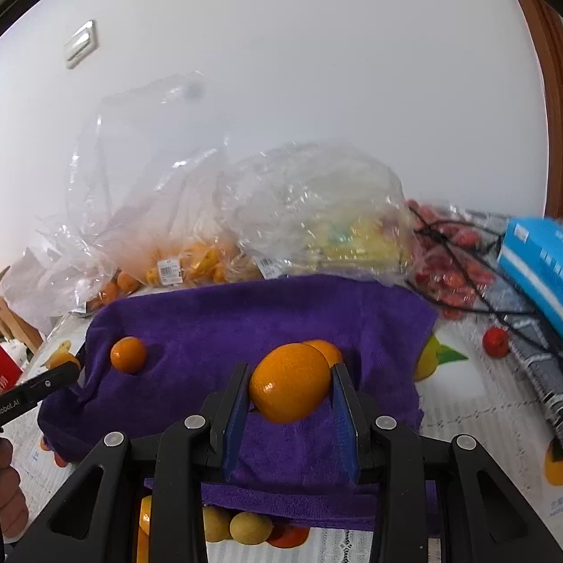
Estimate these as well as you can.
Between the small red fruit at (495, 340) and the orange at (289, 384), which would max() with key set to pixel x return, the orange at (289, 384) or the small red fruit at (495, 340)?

the small red fruit

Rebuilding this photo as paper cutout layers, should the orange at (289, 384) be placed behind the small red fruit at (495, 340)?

no

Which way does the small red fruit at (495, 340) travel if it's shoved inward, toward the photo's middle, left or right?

left

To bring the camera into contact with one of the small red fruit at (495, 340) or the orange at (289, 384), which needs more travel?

the small red fruit

